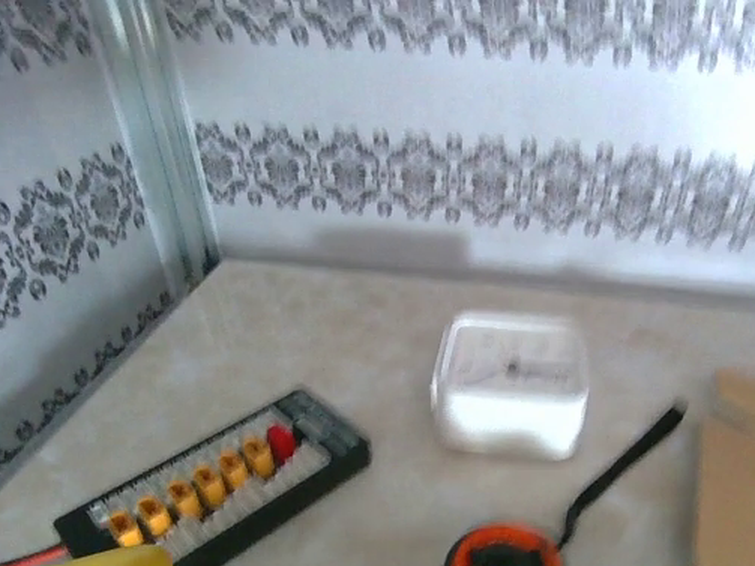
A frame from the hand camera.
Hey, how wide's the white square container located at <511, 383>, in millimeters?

87 millimeters

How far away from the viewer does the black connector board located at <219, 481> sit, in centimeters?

30 centimeters

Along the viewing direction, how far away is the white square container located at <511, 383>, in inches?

14 inches

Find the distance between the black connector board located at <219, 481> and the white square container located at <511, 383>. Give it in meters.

0.17 meters

